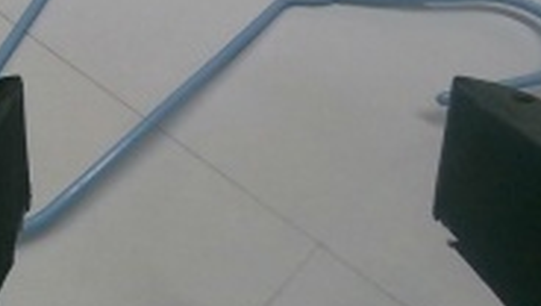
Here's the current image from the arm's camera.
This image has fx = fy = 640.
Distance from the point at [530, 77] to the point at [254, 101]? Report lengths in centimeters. 9.1 centimeters
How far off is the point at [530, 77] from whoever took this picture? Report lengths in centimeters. 22.5 centimeters
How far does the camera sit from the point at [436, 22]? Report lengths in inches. 9.6 inches
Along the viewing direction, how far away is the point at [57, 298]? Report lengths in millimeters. 177 millimeters
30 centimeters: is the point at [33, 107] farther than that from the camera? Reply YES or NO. NO
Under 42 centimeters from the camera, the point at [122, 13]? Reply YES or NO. YES
